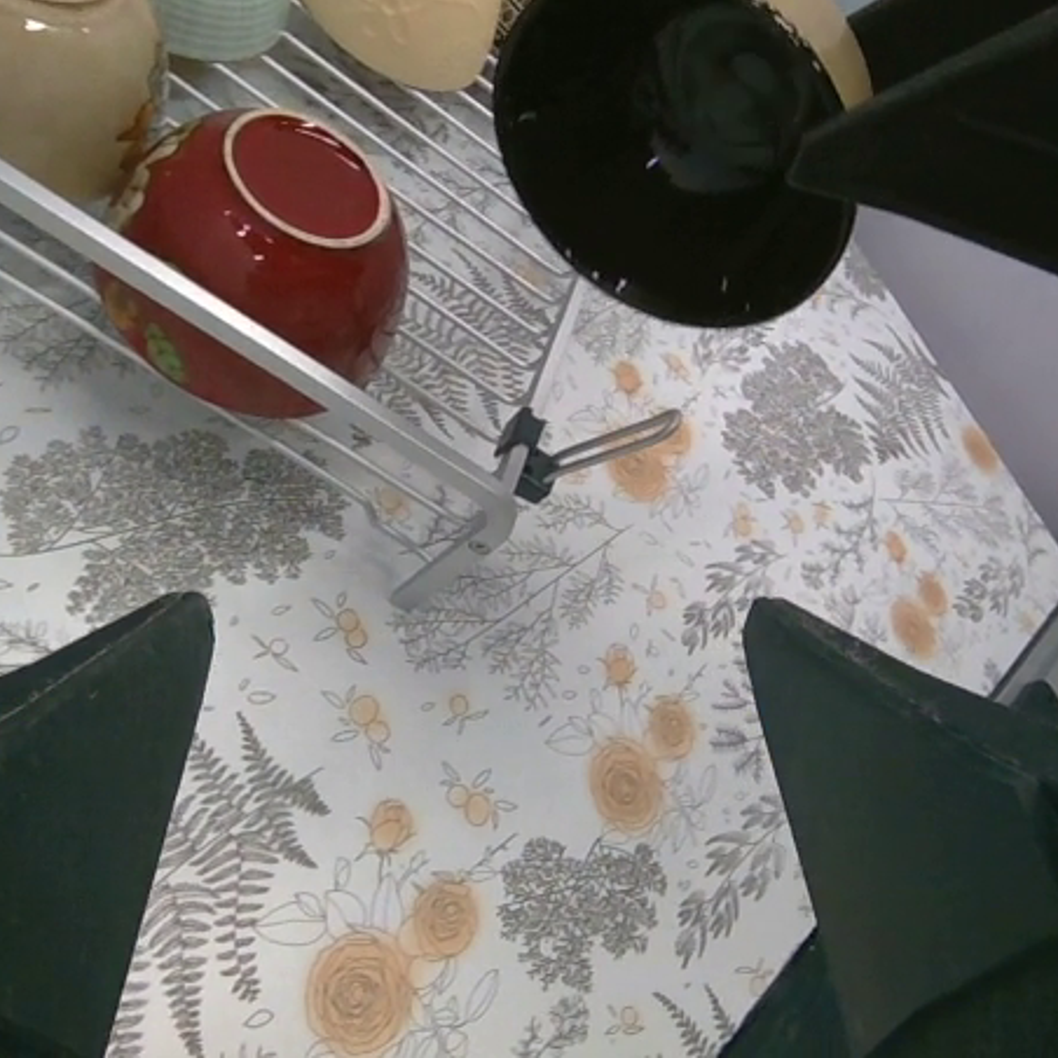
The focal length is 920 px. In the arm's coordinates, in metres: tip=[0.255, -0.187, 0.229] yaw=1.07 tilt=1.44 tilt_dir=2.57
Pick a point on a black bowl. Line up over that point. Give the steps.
Black bowl: at (656, 97)
Going straight down, the gripper lands at: (156, 833)
Offset right in the picture ≈ 0.062 m
Offset up in the picture ≈ 0.187 m
Picture right, in the arm's axes = (cos(yaw), sin(yaw)) = (cos(1.07), sin(1.07)) = (0.480, 0.877)
Picture up, in the arm's axes = (-sin(yaw), cos(yaw)) = (-0.877, 0.480)
Move = offset right × picture right + offset up × picture up = 0.062 × (0.480, 0.877) + 0.187 × (-0.877, 0.480) = (-0.134, 0.144) m
Goal = tip + move = (0.255, -0.187) + (-0.134, 0.144) = (0.121, -0.043) m
Length of the move = √((-0.134)² + 0.144²) = 0.197 m
Lined up before the move (within 0.02 m)? 0.197 ≥ 0.02, so no
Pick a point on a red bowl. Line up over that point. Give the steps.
Red bowl: at (256, 202)
Going straight down, the gripper lands at: (156, 833)
Offset right in the picture ≈ -0.030 m (measured in the arm's xy plane; from this camera angle, the point appears right of the landing spot)
Offset up in the picture ≈ 0.169 m
Picture right, in the arm's axes = (cos(yaw), sin(yaw)) = (cos(1.07), sin(1.07)) = (0.480, 0.877)
Picture up, in the arm's axes = (-sin(yaw), cos(yaw)) = (-0.877, 0.480)
Move = offset right × picture right + offset up × picture up = -0.030 × (0.480, 0.877) + 0.169 × (-0.877, 0.480) = (-0.163, 0.055) m
Goal = tip + move = (0.255, -0.187) + (-0.163, 0.055) = (0.092, -0.132) m
Length of the move = √((-0.163)² + 0.055²) = 0.172 m
Lined up before the move (within 0.02 m)? 0.172 ≥ 0.02, so no
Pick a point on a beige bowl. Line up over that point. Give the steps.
Beige bowl: at (406, 3)
Going straight down, the gripper lands at: (156, 833)
Offset right in the picture ≈ 0.021 m
Offset up in the picture ≈ 0.355 m
Picture right, in the arm's axes = (cos(yaw), sin(yaw)) = (cos(1.07), sin(1.07)) = (0.480, 0.877)
Picture up, in the arm's axes = (-sin(yaw), cos(yaw)) = (-0.877, 0.480)
Move = offset right × picture right + offset up × picture up = 0.021 × (0.480, 0.877) + 0.355 × (-0.877, 0.480) = (-0.301, 0.189) m
Goal = tip + move = (0.255, -0.187) + (-0.301, 0.189) = (-0.046, 0.002) m
Length of the move = √((-0.301)² + 0.189²) = 0.355 m
Lined up before the move (within 0.02 m)? 0.355 ≥ 0.02, so no
